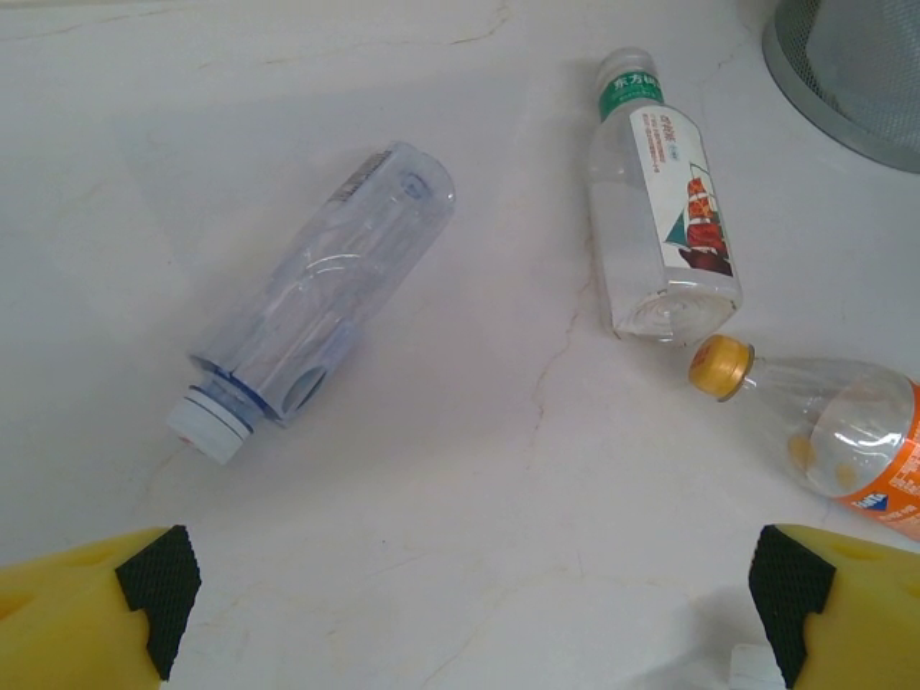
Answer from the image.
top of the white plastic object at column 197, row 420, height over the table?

approximately 4.2 centimeters

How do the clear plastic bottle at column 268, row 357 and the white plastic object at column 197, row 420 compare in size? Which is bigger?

the clear plastic bottle

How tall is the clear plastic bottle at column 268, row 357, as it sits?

approximately 5.3 centimeters

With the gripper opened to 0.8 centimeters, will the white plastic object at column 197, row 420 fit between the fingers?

no

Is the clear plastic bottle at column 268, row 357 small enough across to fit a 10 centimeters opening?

yes

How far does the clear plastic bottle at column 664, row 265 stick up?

approximately 6.7 centimeters

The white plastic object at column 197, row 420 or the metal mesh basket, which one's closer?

the white plastic object

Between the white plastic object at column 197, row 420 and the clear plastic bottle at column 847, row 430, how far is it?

approximately 29.0 centimeters

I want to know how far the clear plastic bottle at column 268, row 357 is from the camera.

approximately 23.9 centimeters

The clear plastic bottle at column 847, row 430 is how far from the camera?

approximately 26.2 centimeters

